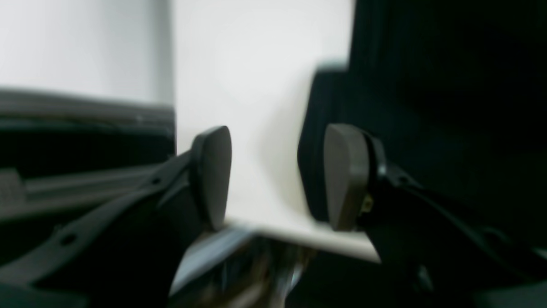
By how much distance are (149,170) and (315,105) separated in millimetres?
1103

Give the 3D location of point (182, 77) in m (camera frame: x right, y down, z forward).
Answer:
(-0.107, -0.091, 0.300)

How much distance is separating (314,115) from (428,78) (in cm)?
9.3

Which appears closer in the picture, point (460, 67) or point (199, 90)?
point (460, 67)

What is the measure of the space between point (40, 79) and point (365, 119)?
452mm

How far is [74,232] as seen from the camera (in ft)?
0.196

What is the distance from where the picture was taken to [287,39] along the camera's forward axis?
0.767 ft

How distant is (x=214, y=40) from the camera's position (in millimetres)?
277

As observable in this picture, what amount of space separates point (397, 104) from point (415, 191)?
0.140m

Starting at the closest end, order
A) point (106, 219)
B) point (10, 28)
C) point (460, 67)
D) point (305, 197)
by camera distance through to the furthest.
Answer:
point (106, 219), point (460, 67), point (305, 197), point (10, 28)

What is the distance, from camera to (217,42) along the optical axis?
27.5cm

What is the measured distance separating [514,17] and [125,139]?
1278mm

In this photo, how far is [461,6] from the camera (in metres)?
0.162

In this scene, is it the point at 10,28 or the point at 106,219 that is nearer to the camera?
the point at 106,219

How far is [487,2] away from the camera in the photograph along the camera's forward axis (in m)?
0.156

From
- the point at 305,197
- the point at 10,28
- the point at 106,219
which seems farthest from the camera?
the point at 10,28

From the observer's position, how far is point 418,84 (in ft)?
0.591

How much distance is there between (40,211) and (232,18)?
2.915 feet

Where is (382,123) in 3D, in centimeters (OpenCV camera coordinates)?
(8.8, -2.4, 19.7)

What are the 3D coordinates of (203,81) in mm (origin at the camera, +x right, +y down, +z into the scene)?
(-79, -83, 288)

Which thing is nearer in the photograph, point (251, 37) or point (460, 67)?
point (460, 67)

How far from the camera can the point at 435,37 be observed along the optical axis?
0.172 m

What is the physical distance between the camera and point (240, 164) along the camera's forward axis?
0.903 feet
